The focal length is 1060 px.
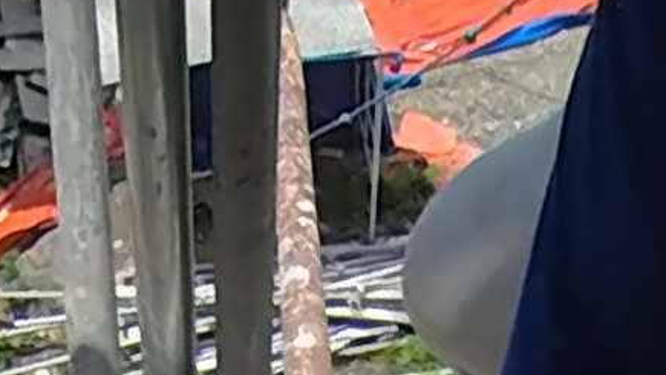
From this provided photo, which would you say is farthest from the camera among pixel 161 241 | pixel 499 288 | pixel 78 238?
pixel 78 238

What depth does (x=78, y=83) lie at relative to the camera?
94.6 centimetres

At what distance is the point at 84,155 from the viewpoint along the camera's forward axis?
942 millimetres

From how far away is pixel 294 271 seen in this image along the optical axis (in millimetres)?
1151

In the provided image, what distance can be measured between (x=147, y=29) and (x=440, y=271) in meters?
0.28

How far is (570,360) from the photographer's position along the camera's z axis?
0.37 m

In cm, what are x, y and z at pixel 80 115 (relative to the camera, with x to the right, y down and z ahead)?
(-22.3, -6.4, 93.7)

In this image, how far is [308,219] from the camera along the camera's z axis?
1269 mm

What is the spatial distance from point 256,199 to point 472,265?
0.779ft

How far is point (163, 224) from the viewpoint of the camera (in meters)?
0.80

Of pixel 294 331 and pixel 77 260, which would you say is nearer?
pixel 77 260

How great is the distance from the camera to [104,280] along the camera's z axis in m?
0.96

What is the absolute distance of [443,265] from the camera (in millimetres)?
572

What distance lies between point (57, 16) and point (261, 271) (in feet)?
1.08

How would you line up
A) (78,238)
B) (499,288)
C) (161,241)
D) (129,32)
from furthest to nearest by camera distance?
(78,238)
(161,241)
(129,32)
(499,288)

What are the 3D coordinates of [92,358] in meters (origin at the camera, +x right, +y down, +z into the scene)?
(-0.220, 0.157, 0.962)

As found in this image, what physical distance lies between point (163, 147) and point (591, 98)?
0.46 meters

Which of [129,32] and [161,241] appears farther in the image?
[161,241]

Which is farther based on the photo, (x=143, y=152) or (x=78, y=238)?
(x=78, y=238)

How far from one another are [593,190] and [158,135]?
1.495ft

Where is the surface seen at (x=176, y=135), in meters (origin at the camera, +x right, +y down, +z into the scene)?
(-0.113, -0.038, 0.770)

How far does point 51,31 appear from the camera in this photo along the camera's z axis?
3.031ft
